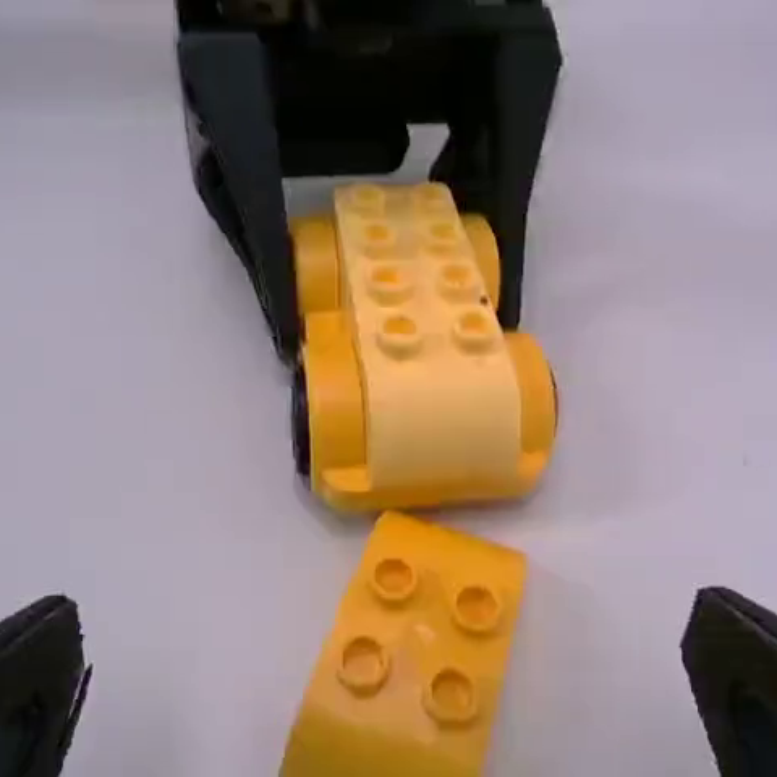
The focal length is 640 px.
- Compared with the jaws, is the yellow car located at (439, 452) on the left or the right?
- Right, that's it.
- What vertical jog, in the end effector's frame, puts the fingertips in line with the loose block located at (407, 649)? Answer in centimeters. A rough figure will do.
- Shift 2 centimeters down.
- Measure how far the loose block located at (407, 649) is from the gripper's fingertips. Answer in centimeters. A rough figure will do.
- Looks like 3 centimeters.
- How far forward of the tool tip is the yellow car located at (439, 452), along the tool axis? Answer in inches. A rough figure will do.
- 2 inches.
